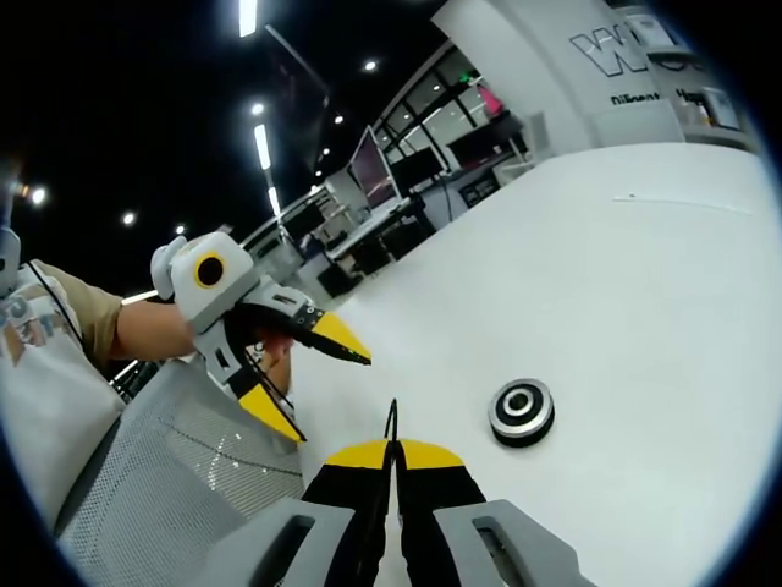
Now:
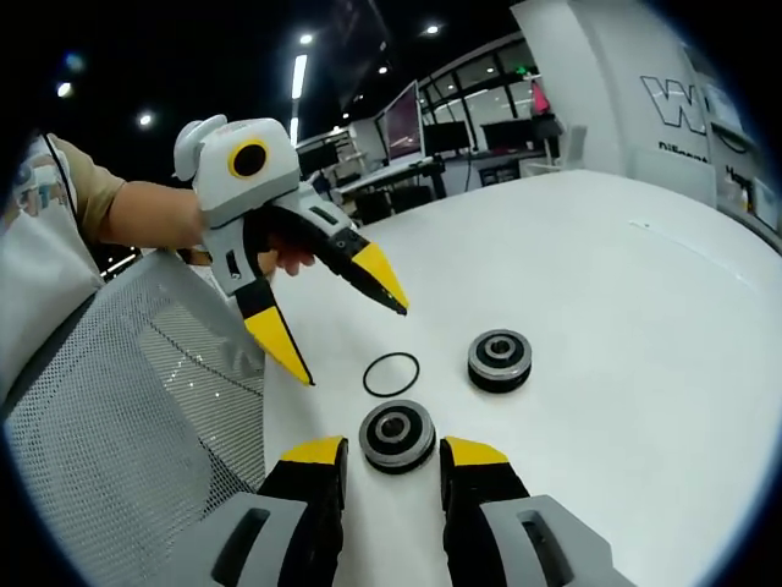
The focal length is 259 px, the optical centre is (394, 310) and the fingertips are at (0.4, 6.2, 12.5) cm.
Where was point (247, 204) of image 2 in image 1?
[221, 308]
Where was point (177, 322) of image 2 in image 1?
[206, 425]
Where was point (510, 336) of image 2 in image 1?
[526, 386]
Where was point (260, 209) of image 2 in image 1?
[234, 309]
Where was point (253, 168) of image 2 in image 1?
[215, 277]
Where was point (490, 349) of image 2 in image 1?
[509, 406]
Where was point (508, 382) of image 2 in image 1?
[535, 434]
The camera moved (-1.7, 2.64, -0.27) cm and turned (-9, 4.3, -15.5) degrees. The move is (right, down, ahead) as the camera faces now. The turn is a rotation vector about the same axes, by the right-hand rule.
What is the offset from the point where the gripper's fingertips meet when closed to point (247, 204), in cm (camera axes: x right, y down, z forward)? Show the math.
In image 1: (221, 308)
Lens distortion: too large to triangulate
Depth by eye ≈ 15.3 cm
Right of the camera ≈ -10.5 cm
Down from the camera ≈ -7.6 cm
Offset = (right, down, depth) - fingertips = (-10.5, -7.6, 15.3) - (0.4, 6.2, 12.5) = (-10.9, -13.8, 2.8) cm
Between the fingers? no
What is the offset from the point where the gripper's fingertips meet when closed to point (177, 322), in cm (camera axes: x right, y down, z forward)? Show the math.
In image 1: (206, 425)
Lens distortion: too large to triangulate
Depth by eye ≈ 19.7 cm
Right of the camera ≈ -22.2 cm
Down from the camera ≈ 1.2 cm
Offset = (right, down, depth) - fingertips = (-22.2, 1.2, 19.7) - (0.4, 6.2, 12.5) = (-22.6, -5.0, 7.2) cm
Between the fingers? no
